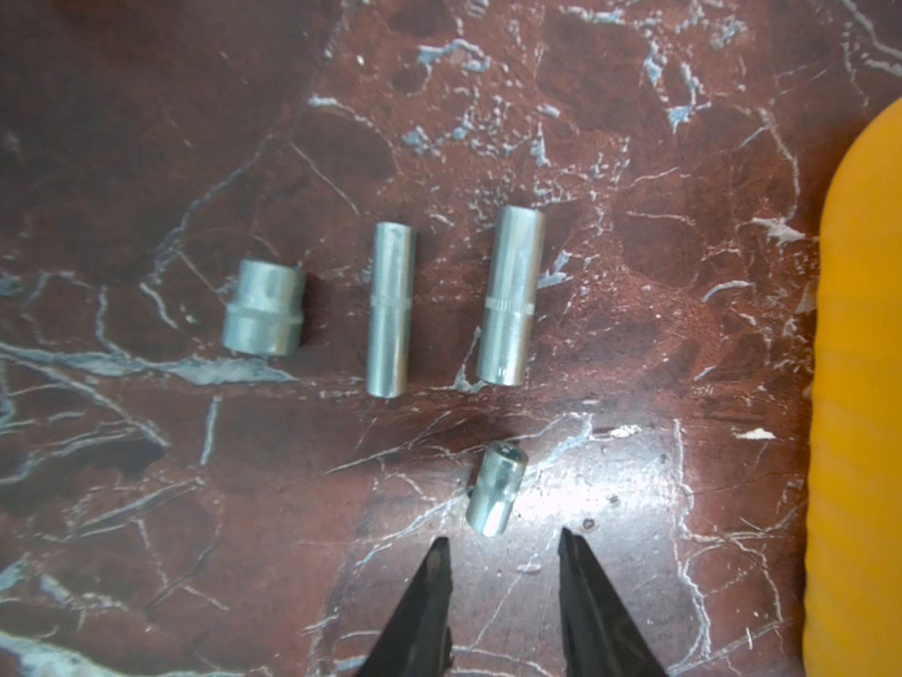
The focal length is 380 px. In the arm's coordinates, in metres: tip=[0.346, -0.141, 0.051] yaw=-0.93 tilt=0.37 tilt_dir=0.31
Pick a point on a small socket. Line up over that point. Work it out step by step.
Small socket: at (495, 496)
Going straight down, the gripper lands at: (499, 503)
Gap right in the image ≈ 0.000 m
Gap up in the image ≈ 0.003 m
Image right, in the arm's axes = (cos(yaw), sin(yaw)) = (cos(-0.93), sin(-0.93)) = (0.598, -0.802)
Image up, in the arm's axes = (-sin(yaw), cos(yaw)) = (0.802, 0.598)
Move = gap right × image right + gap up × image up = 0.000 × (0.598, -0.802) + 0.003 × (0.802, 0.598) = (0.002, 0.002) m
Target = tip + move = (0.346, -0.141) + (0.002, 0.002) = (0.348, -0.139) m
Length of the move = √(0.002² + 0.002²) = 0.003 m
Lined up before the move (within 0.02 m)? 0.003 < 0.02, so yes
